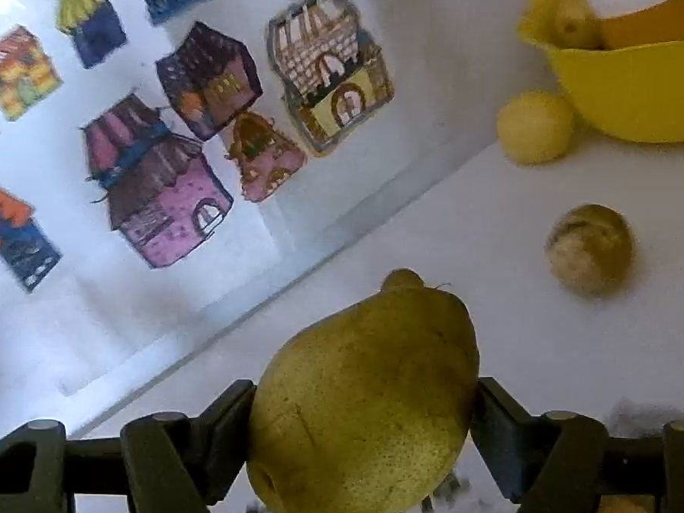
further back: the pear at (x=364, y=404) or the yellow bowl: The yellow bowl.
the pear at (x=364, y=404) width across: 0.059 m.
